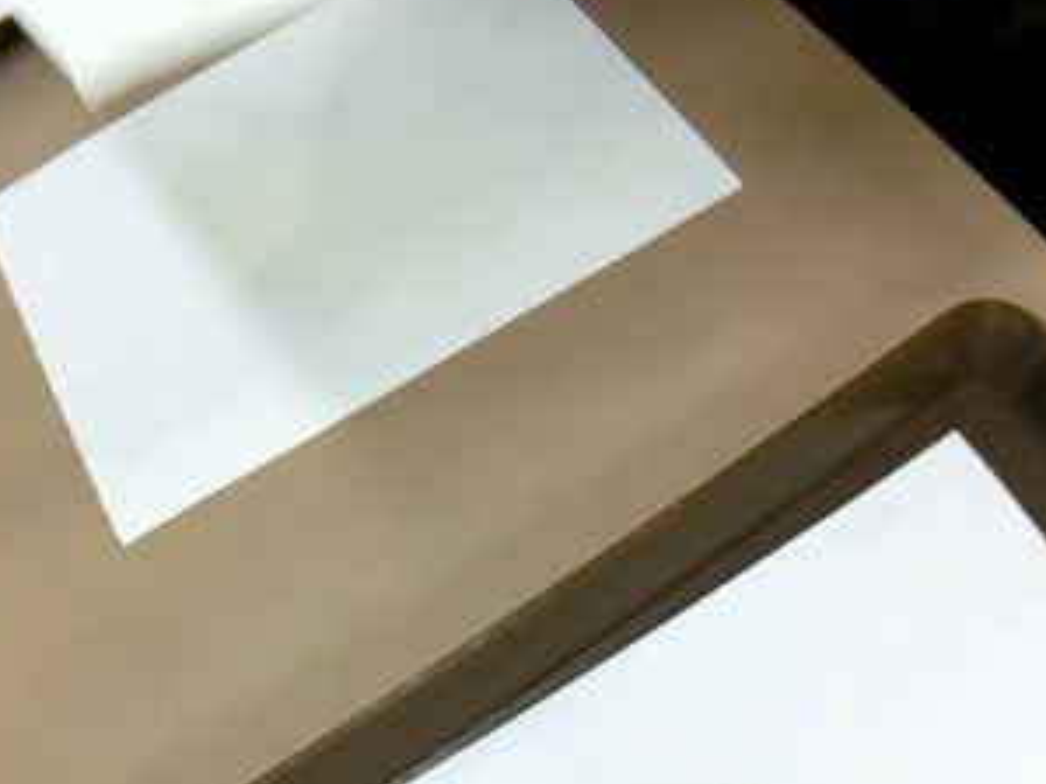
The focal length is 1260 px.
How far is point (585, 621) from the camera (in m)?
0.430
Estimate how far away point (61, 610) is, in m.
0.497
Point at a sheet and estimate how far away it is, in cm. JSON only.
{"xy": [369, 190], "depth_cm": 54.5}
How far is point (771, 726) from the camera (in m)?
0.411
